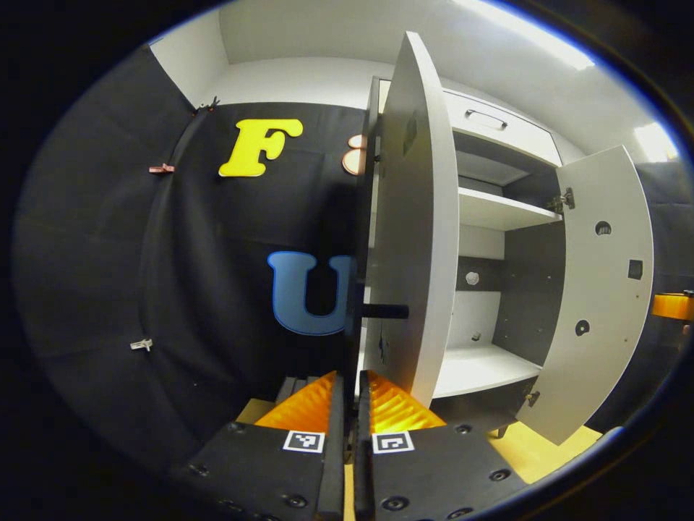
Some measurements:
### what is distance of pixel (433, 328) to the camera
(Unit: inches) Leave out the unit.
3.9

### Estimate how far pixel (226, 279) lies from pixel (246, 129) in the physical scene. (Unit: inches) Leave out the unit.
14.7

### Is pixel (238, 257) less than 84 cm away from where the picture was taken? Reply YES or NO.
YES.

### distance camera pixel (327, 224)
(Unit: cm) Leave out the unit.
45.0

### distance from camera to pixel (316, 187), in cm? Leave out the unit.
44.3

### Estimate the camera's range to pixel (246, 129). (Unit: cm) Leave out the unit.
40.9

